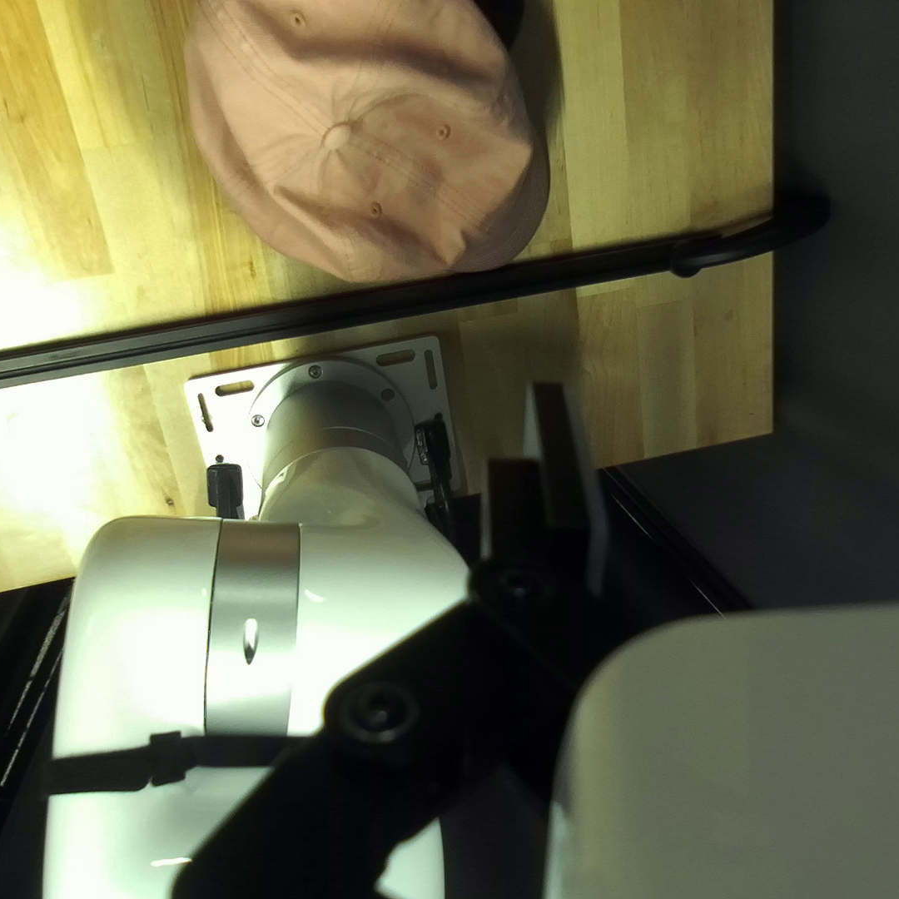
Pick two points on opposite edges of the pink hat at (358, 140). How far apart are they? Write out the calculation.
Physical size ~ 19.1 cm
Endpoints: (196, 140), (539, 140)
Size in the image = 539 - 196 = 343 px
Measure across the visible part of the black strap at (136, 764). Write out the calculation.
Physical size ~ 9.6 cm
Endpoints: (48, 781), (285, 736)
Size in the image = sqrt((285 - 48)**2 + (781 - 736)**2) = 241 px
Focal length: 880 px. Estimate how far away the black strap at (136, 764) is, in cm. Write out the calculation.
Distance from the camera = focal length * physical size / size in the image = 880 * 9.6 / 241 = 35.1 cm
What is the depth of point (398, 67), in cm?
43.5
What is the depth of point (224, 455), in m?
0.66
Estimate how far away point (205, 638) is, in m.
0.36
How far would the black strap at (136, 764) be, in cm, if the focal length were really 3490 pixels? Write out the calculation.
Distance from the camera = focal length * physical size / size in the image = 3490 * 9.6 / 241 = 139.0 cm
